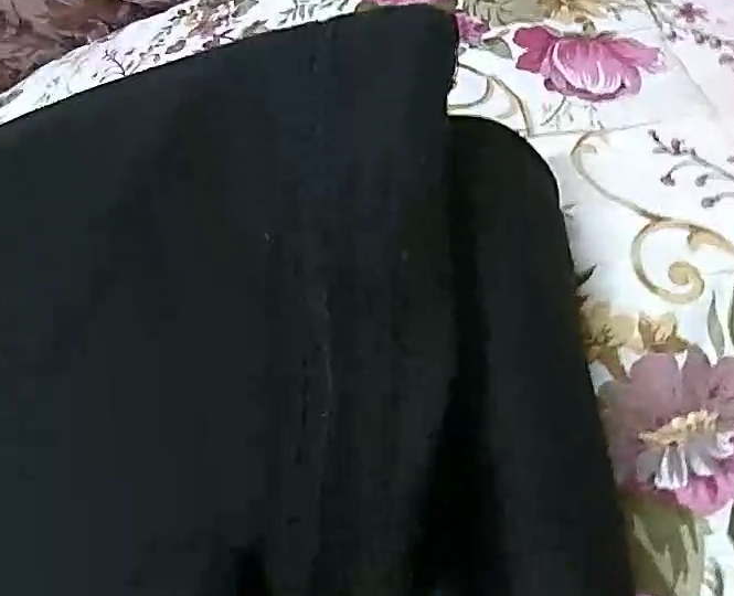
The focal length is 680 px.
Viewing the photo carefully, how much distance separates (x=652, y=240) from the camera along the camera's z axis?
20.5 centimetres

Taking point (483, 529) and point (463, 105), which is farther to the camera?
point (463, 105)

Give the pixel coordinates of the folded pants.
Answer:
(153, 371)

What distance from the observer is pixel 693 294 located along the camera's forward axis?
18.8 cm

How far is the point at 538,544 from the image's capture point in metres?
0.106

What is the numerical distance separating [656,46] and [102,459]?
271 mm

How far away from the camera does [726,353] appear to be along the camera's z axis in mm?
172

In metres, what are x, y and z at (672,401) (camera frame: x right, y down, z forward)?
(0.083, 0.026, 0.170)

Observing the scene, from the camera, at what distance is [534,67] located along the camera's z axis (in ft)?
0.921

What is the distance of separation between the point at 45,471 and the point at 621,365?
0.505 feet

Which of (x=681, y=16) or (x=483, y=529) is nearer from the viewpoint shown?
(x=483, y=529)

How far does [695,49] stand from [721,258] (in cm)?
12.2

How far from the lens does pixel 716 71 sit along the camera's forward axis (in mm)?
246

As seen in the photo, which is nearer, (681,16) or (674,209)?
(674,209)

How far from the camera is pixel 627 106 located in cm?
24.9

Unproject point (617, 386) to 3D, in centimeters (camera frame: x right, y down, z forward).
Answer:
(7.0, 2.3, 17.8)

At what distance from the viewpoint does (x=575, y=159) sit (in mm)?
238

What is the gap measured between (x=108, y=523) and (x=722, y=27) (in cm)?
30.8
